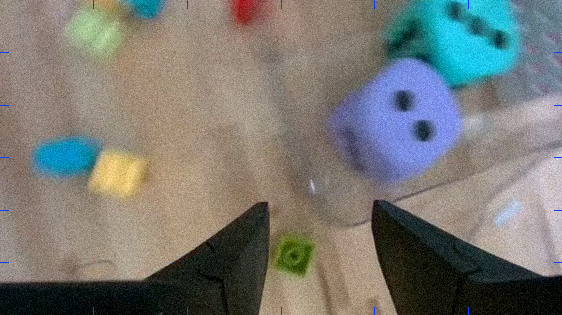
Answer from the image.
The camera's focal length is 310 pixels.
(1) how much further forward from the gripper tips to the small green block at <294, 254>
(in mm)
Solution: 134 mm
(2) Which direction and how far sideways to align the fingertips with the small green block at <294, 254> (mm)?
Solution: 15 mm left
